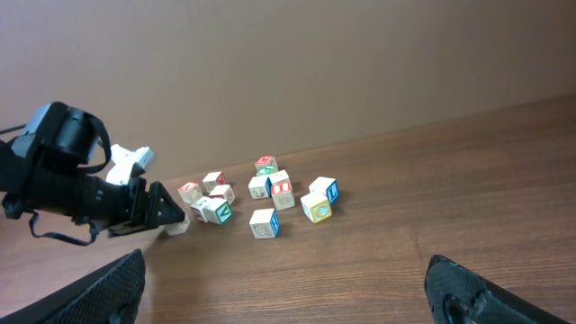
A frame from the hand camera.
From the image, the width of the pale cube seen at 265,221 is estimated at 39 mm.
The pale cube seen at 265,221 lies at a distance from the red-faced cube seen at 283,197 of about 67 mm.
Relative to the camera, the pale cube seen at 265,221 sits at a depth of 393 mm.
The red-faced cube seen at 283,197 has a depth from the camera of 449 mm.
